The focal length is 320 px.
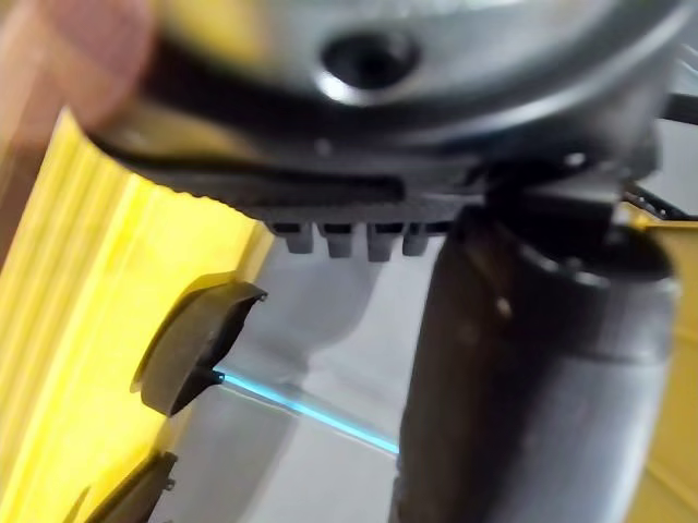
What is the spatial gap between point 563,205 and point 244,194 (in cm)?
5.9

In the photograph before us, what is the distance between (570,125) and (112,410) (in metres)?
0.373

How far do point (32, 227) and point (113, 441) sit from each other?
0.255m

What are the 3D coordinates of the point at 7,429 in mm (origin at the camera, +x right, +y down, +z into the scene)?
(-216, 91, 190)

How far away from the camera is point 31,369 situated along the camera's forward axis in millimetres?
182

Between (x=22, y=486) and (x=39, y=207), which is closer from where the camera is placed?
(x=39, y=207)

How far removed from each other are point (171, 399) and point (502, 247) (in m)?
0.360

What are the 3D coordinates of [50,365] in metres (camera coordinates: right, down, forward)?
(-0.179, 0.049, 0.184)

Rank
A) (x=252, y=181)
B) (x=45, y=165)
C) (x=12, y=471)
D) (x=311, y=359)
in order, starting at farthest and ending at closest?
1. (x=311, y=359)
2. (x=12, y=471)
3. (x=45, y=165)
4. (x=252, y=181)

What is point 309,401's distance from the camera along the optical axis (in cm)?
66.1

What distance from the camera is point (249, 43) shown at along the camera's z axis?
0.044m

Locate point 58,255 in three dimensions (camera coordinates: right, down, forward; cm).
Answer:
(-15.9, -1.3, 16.8)

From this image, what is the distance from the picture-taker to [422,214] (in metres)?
0.073

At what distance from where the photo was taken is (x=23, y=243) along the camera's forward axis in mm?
164

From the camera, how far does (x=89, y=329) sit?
19.4 centimetres

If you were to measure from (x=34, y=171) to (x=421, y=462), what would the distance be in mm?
226

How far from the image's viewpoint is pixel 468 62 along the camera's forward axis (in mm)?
45

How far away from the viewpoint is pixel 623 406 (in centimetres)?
4.6

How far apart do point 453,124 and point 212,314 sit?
1.095ft

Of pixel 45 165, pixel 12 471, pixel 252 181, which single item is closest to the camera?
pixel 252 181

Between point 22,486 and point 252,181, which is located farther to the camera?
point 22,486

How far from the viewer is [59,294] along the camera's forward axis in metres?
0.174
